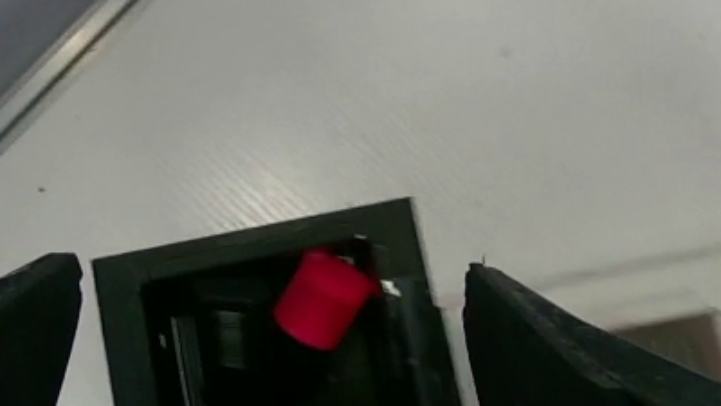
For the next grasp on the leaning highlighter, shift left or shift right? right
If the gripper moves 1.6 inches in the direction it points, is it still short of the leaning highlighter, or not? Yes
